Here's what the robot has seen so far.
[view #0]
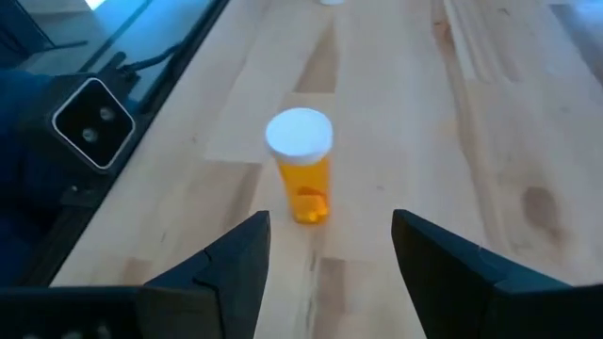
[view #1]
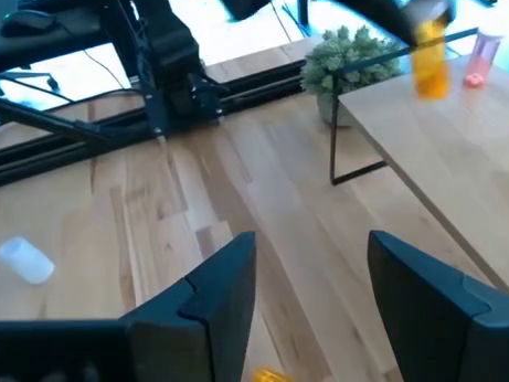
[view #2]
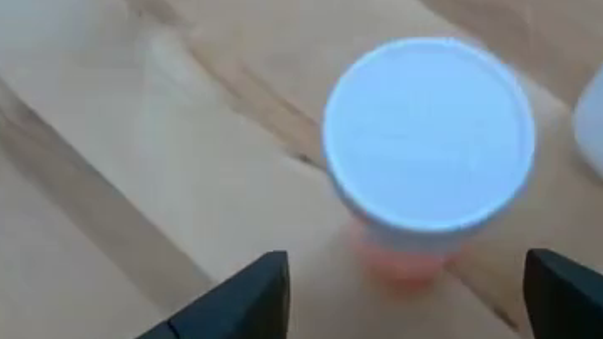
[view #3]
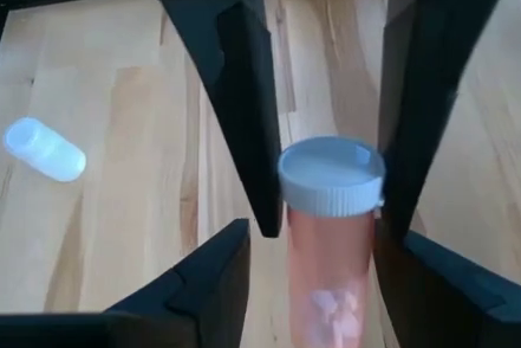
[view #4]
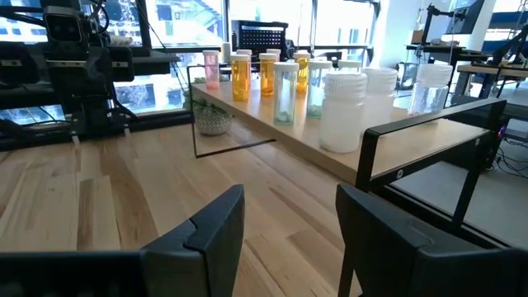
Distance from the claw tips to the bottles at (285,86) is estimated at 0.181 metres.
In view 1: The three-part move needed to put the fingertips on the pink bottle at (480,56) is 0.200 metres to the right, 0.049 metres up and 0.308 metres forward.
